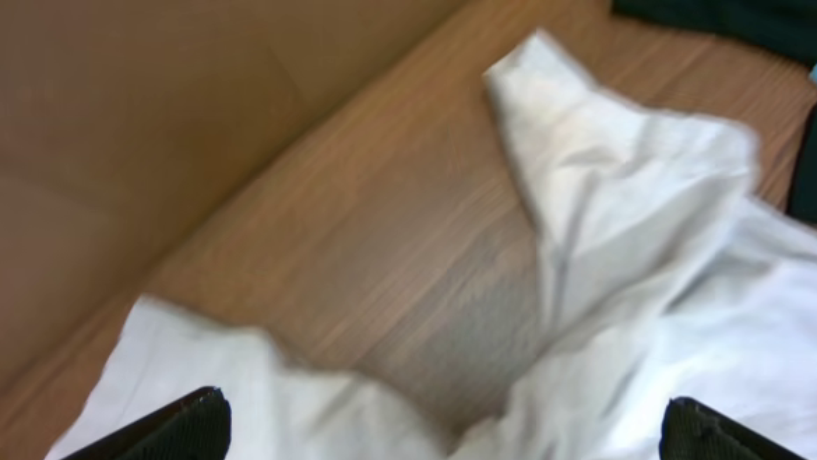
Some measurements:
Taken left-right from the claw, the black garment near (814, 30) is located 0.265 m right.
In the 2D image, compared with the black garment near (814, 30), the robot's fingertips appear lower.
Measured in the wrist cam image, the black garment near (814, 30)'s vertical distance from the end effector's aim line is 0.074 m up.
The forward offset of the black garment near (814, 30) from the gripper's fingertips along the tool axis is 0.293 m.
